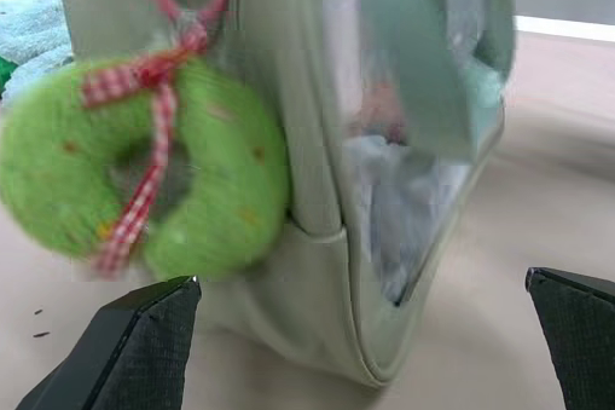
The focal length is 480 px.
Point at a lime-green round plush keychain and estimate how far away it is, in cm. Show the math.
Position in the image: (74, 126)
Edges: (37, 241), (260, 102)
Apparent span = sqrt((260 - 37)**2 + (241 - 102)**2) = 263 px
Physical span ~ 6.5 cm
Distance = focal length * physical span / apparent span = 480 * 6.5 / 263 = 11.9 cm
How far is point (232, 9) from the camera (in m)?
0.11
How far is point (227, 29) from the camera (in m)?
0.11
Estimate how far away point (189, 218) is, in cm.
11.2
